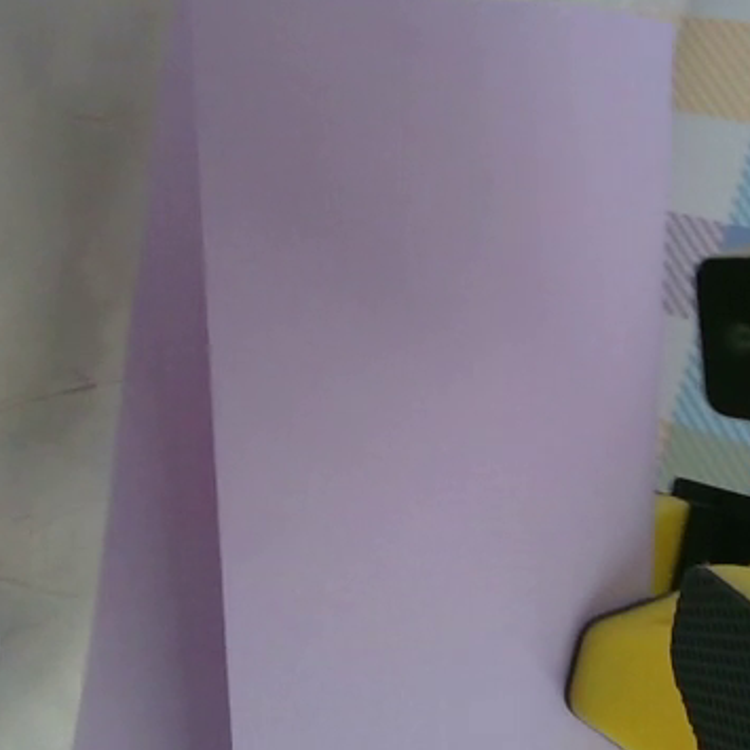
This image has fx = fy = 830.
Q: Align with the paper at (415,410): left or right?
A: right
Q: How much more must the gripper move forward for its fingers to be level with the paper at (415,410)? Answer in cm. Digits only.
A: 3.2
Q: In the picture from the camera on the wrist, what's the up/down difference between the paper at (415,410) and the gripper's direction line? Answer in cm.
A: up by 0.5
